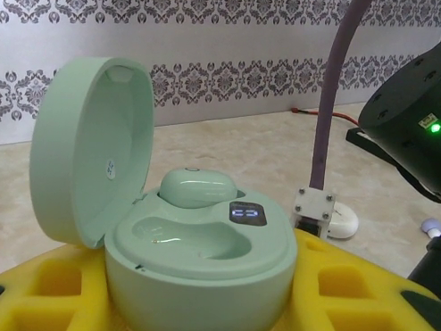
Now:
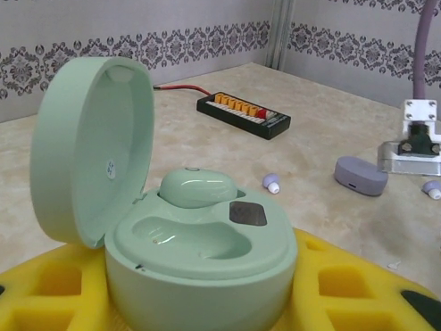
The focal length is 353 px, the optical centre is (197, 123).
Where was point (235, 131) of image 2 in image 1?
[387, 167]
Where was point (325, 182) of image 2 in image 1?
out of view
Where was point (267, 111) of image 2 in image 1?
hidden
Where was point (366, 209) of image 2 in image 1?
out of view
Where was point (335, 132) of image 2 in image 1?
out of view
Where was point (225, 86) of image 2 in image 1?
hidden
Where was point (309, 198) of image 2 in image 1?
out of view
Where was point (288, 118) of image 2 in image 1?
out of view
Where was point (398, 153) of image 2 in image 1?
out of view
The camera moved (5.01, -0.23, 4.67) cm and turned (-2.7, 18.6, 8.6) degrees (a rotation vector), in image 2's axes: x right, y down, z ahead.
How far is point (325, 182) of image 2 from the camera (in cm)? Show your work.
Match in image 1: out of view, so can't triangulate
Depth ≈ 42.9 cm
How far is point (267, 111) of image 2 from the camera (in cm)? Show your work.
Match in image 1: hidden, so can't triangulate
Depth ≈ 57.0 cm
